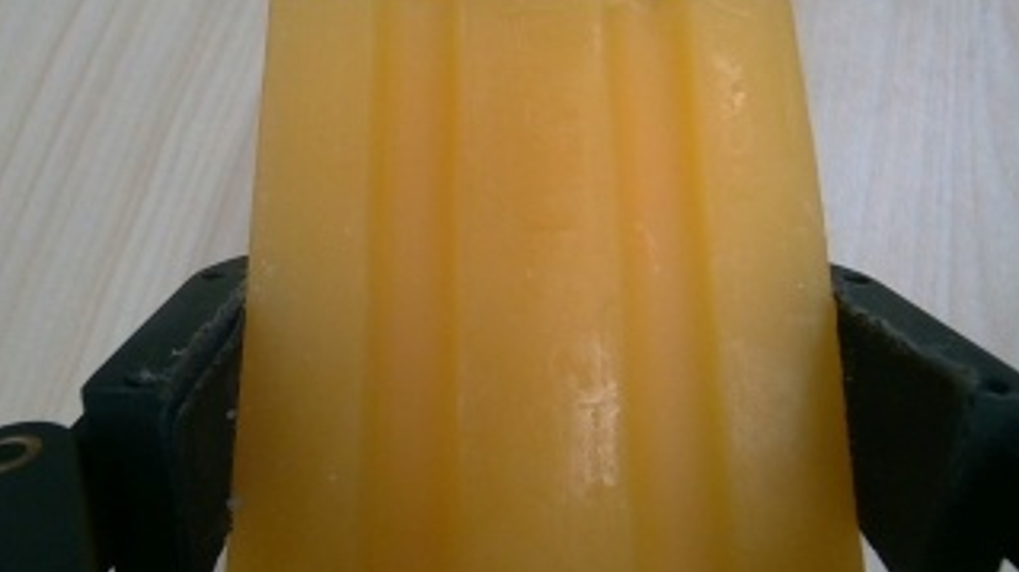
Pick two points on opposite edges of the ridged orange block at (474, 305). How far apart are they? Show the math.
Real span ≈ 6.6 cm
Endpoints: (250, 305), (832, 305)
Span in the image = 832 − 250 = 582 px
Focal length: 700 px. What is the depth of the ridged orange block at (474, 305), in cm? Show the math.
Distance from the camera = focal length × real span ÷ span in the image = 700 × 6.6 ÷ 582 = 7.9 cm
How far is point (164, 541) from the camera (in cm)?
6.8
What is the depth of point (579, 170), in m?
0.080
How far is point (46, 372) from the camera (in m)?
0.211
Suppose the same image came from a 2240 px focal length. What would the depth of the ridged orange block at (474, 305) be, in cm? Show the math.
Distance from the camera = focal length × real span ÷ span in the image = 2240 × 6.6 ÷ 582 = 25.4 cm
